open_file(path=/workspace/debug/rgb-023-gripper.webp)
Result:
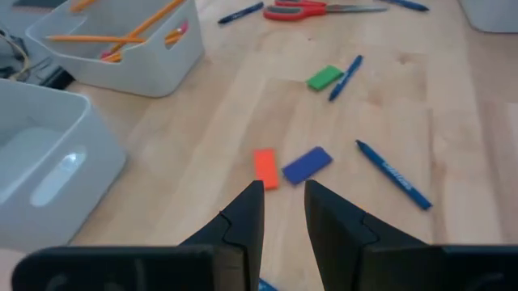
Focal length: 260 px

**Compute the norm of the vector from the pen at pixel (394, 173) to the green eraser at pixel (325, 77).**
14.8 centimeters.

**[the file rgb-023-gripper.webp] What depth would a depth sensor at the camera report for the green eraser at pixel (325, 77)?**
32.6 centimeters.

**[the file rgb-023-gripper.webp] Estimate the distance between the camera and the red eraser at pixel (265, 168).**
25.9 centimeters.

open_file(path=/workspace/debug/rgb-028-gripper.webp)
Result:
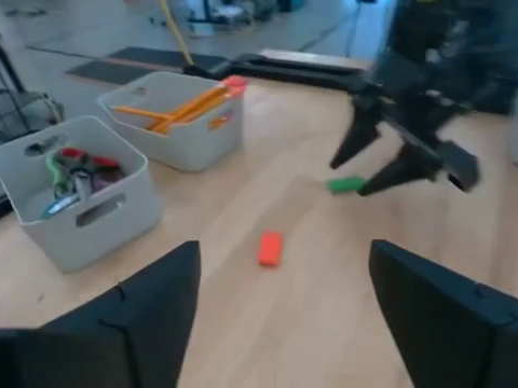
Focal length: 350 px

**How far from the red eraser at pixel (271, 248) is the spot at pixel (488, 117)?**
44.6 centimeters.

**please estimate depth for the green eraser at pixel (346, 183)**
44.5 centimeters.

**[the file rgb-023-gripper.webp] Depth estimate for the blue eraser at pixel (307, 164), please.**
25.8 centimeters.

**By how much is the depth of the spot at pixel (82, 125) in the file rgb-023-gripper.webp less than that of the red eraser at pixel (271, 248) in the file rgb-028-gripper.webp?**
13.7 centimeters.

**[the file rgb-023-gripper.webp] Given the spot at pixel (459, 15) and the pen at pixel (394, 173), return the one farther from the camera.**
The spot at pixel (459, 15).

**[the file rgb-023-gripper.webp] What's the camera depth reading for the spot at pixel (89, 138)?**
23.9 centimeters.

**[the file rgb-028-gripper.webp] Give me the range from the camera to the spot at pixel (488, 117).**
56.4 centimeters.

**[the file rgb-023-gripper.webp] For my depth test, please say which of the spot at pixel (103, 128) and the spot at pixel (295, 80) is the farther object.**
The spot at pixel (295, 80).

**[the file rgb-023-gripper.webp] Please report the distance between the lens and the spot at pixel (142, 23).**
40.2 centimeters.

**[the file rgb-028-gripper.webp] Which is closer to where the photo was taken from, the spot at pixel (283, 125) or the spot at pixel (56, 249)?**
The spot at pixel (56, 249).

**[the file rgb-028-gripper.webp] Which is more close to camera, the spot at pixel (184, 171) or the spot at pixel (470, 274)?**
The spot at pixel (470, 274).

